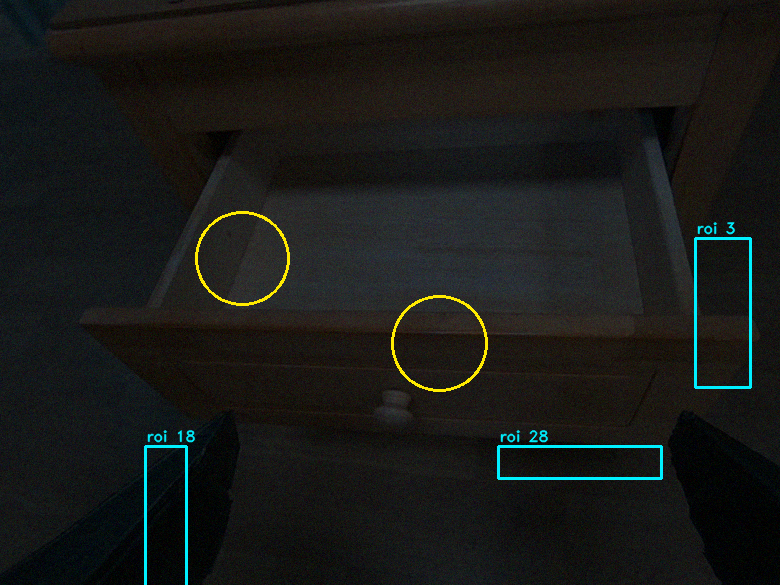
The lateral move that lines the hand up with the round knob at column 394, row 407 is 13 mm left.
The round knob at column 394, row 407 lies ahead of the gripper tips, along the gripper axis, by 183 mm.
